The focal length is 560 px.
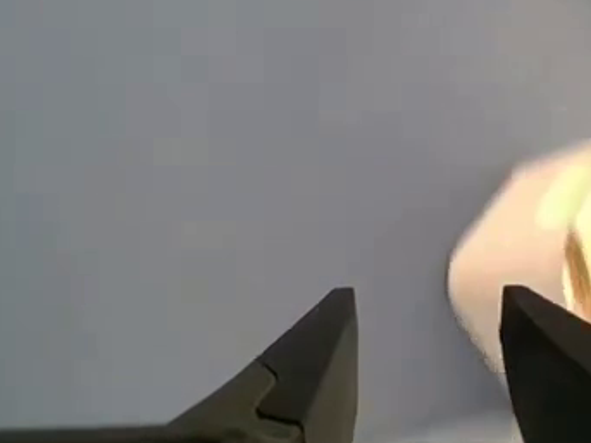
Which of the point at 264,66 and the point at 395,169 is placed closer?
the point at 264,66

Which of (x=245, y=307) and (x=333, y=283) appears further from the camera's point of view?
(x=333, y=283)

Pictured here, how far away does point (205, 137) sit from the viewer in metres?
0.241

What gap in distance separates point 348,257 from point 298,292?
0.033m

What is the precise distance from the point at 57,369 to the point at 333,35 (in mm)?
194

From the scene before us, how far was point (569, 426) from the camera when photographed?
2.78 inches

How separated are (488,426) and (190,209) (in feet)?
0.691

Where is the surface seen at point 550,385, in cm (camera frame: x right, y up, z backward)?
(3.7, -2.4, -7.6)

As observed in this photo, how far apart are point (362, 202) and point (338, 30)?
89mm

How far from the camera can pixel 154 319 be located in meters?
0.222

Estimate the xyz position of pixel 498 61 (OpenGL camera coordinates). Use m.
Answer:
(0.134, 0.106, -0.355)

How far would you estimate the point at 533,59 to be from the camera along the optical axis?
1.232 ft

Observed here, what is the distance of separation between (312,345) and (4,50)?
180mm

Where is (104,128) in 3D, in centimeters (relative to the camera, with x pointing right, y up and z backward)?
(-7.1, 3.5, -22.1)

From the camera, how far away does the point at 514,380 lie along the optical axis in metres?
0.091

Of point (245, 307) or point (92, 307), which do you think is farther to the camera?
point (245, 307)

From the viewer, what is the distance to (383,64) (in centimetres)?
30.0

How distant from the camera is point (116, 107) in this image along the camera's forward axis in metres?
0.224

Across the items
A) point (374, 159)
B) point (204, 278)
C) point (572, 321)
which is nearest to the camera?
point (572, 321)

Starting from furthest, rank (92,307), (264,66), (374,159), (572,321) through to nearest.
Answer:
(374,159)
(264,66)
(92,307)
(572,321)

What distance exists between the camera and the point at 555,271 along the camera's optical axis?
0.767 ft

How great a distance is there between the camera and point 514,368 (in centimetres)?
9.0
